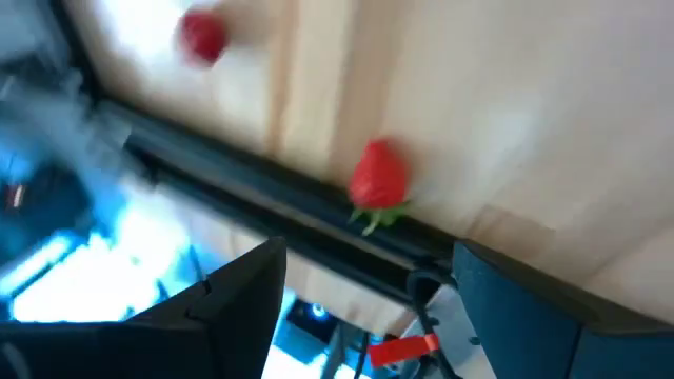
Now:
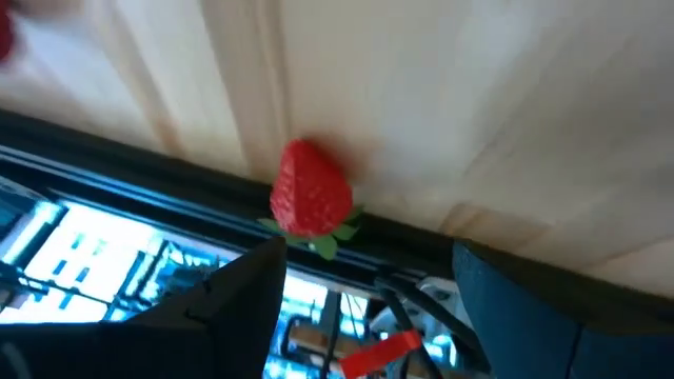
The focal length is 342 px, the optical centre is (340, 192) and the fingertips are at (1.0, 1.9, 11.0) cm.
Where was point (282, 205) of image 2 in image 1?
[359, 181]
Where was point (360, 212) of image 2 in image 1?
[404, 208]
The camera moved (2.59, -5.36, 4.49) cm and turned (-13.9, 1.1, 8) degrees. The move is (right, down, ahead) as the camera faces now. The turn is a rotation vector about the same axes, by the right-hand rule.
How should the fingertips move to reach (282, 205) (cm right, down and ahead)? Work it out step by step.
Same point in image 1: (359, 181)
Lens distortion: small
Without the rotation = (359, 181) rotated by (13.9, -1.1, -8) degrees = (345, 94)
Disparity in y = 94 - 205 = -111 px
Pixels from centre = 94 - 192 = -98 px
Depth = (focal length * move down - pixels from centre * move ahead) / disparity = (342 * (-5.36) - (-98) * 4.49) / (-111) = (-1833.12 - (-440.02)) / (-111) = -1393.1 / (-111) = 12.6 cm
Right of the camera = (x - centre x) * depth / focal length = (282 - 340) * 12.6 / 342 = -2.1 cm
Down from the camera = (y - centre y) * depth / focal length = (205 - 192) * 12.6 / 342 = 0.5 cm
Offset = (right, down, depth) - fingertips = (-2.1, 0.5, 12.6) - (1.0, 1.9, 11.0) = (-3.1, -1.4, 1.6) cm
Between the fingers? no
